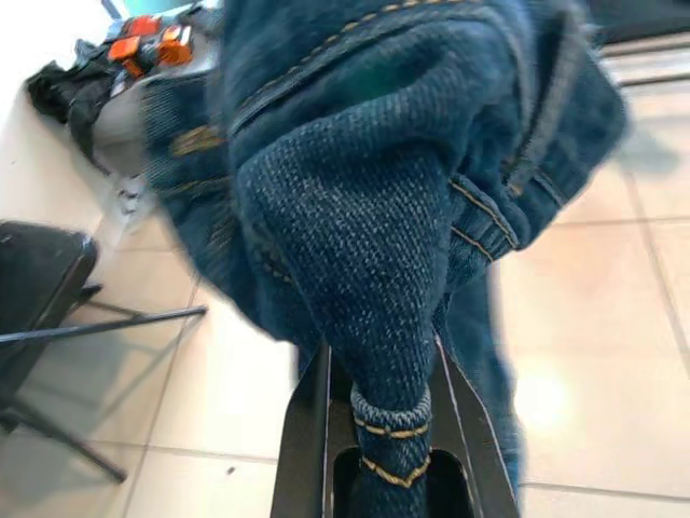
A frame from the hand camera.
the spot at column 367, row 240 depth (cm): 6.2
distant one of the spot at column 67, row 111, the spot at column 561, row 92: spot at column 67, row 111
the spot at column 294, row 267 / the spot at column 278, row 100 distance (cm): 3.3
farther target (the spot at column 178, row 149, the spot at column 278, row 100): spot at column 178, row 149
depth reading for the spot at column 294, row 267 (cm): 6.6
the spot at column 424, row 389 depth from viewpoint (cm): 6.6
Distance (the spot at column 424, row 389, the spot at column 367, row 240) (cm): 2.4
